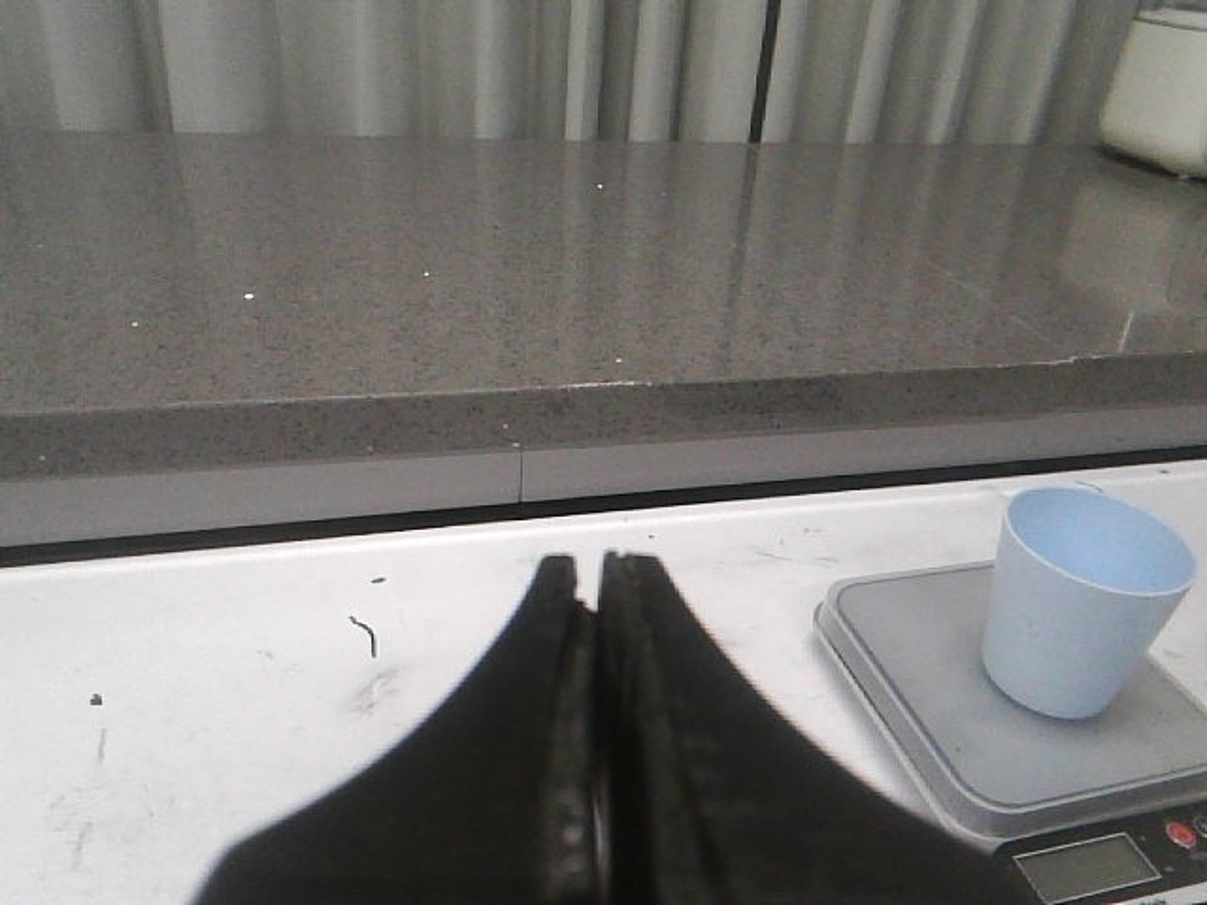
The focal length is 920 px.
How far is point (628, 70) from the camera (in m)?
1.10
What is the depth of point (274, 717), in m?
0.43
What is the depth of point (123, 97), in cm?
101.8
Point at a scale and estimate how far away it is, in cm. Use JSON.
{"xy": [1091, 806], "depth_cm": 38.4}
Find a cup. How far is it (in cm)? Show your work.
Position in the image: (1100, 617)
Edges: (1020, 704), (1122, 501)
Span in pixels = √((1122 - 1020)² + (704 - 501)²) = 227 px
Real span ≈ 10.1 cm
Distance = focal length · real span / span in pixels = 920 · 10.1 / 227 = 40.9 cm
